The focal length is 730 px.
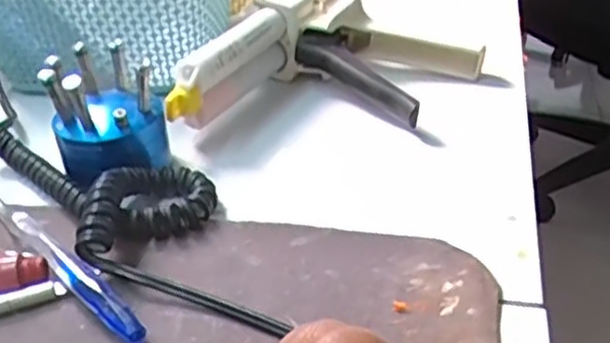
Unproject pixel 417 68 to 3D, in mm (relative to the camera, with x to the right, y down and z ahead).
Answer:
(77, -70, 498)

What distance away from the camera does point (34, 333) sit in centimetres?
30.7

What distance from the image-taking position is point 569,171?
1.512 meters

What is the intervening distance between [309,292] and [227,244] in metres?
0.053

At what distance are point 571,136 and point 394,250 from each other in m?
1.446

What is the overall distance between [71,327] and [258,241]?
93 millimetres

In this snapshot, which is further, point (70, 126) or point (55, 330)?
point (70, 126)

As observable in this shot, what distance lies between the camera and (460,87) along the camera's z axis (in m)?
0.488

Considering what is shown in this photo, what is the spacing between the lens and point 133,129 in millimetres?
394

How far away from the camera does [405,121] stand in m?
0.430

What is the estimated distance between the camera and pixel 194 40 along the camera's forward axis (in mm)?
476

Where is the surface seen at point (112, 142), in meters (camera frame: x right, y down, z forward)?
(-0.103, -0.016, 0.391)

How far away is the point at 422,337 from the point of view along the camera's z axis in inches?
11.48

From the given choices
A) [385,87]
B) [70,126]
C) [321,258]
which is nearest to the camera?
[321,258]

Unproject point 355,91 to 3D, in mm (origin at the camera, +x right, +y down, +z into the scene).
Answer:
(32, -50, 456)

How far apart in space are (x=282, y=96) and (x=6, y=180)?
0.184 m

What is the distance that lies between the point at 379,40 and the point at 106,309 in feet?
0.924

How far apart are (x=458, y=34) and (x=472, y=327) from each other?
1.346 ft

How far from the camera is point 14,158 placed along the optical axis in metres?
0.419

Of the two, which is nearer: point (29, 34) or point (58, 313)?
point (58, 313)

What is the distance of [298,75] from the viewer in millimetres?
501

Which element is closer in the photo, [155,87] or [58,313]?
[58,313]

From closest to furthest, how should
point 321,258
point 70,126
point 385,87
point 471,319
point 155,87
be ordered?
1. point 471,319
2. point 321,258
3. point 70,126
4. point 385,87
5. point 155,87
